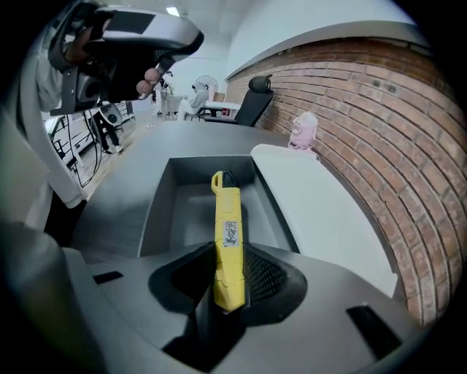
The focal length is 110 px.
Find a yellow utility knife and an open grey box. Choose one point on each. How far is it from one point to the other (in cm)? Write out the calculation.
Yellow utility knife: pixel (227, 220), depth: about 10.9 cm
Open grey box: pixel (157, 212), depth: about 10.1 cm
Difference in the image plane: about 7.3 cm
Depth difference = 10.9 - 10.1 = 0.8 cm
Total distance = sqrt(difference in the image plane^2 + depth difference^2) = sqrt(7.3^2 + 0.8^2) = 7.3 cm
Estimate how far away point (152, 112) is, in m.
3.03
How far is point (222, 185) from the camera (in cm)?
12.3
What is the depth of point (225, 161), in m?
0.17
